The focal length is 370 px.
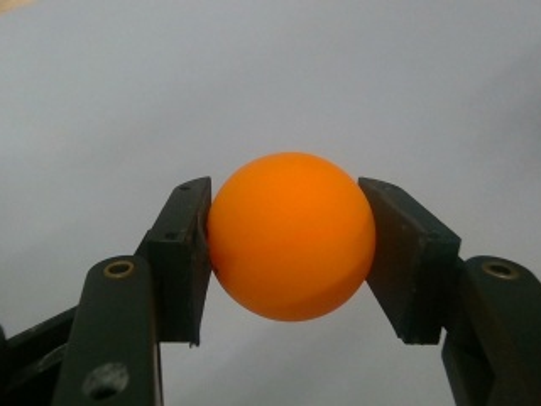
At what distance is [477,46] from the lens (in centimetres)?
32.2

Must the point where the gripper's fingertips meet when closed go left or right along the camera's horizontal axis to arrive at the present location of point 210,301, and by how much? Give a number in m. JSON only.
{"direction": "left", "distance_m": 0.035}

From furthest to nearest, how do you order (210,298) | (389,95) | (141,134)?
1. (389,95)
2. (141,134)
3. (210,298)

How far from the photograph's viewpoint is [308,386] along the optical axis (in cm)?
18.5

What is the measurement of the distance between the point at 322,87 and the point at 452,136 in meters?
0.10

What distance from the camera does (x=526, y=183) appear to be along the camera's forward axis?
0.26 meters

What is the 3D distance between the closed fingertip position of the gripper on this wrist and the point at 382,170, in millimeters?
159

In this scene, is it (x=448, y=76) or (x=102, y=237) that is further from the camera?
(x=448, y=76)

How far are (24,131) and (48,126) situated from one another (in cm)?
1.5

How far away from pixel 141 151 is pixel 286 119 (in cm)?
10.2

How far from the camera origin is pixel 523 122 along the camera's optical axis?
289mm

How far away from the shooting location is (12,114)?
0.24 meters

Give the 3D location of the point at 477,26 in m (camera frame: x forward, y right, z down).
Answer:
(0.334, 0.182, -0.156)

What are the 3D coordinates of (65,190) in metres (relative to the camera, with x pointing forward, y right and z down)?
(0.216, -0.126, -0.008)

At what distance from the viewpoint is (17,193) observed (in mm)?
211

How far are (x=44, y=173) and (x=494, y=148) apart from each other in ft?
1.01

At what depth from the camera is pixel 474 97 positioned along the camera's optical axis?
295 mm

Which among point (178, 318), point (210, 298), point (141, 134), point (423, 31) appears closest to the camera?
point (178, 318)

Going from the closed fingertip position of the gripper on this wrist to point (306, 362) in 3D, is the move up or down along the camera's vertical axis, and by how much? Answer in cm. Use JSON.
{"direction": "down", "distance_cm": 8.0}

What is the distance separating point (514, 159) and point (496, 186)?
32 mm

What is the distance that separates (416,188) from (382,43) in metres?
0.14

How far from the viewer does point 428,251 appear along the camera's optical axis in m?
0.07

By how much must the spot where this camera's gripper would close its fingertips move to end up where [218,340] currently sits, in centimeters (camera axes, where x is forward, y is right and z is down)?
(7.6, -2.9, 6.9)

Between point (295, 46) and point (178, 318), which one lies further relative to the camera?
point (295, 46)

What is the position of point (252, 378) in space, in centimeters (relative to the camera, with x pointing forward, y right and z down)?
(18.3, -0.9, 8.8)

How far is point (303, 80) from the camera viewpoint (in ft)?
0.92

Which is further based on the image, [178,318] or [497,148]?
[497,148]
